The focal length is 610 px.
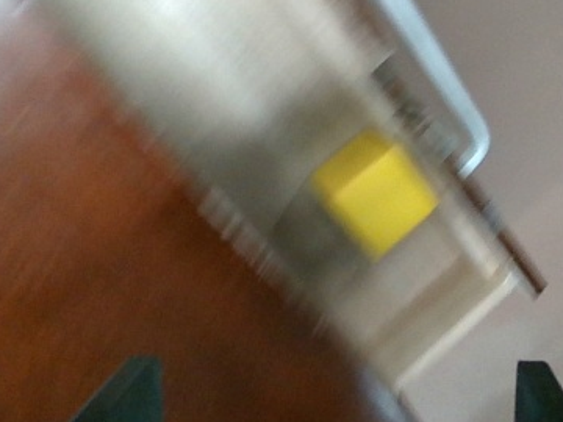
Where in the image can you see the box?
[376,193]

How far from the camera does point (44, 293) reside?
27.7 centimetres

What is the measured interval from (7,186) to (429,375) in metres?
0.473

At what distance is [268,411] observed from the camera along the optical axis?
324mm

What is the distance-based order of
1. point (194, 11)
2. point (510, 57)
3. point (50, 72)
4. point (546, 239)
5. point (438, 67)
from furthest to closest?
point (546, 239) > point (510, 57) > point (438, 67) > point (194, 11) > point (50, 72)

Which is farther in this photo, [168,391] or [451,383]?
[451,383]

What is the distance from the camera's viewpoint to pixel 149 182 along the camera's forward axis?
270 millimetres

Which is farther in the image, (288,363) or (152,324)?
(288,363)

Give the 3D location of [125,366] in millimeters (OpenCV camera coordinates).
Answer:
(-37, 37, 158)

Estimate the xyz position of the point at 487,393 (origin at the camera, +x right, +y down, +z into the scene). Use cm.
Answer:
(21.9, 19.5, 63.9)

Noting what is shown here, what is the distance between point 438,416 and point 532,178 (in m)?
0.266

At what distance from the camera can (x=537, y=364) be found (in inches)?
5.56

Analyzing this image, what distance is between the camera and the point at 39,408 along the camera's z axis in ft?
0.965

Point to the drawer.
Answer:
[227, 41]

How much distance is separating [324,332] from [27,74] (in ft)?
0.592

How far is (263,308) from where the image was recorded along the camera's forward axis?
11.95 inches

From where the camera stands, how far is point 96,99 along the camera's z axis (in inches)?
10.02

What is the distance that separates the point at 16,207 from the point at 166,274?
0.220 feet

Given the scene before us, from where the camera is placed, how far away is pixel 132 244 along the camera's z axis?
27.8cm
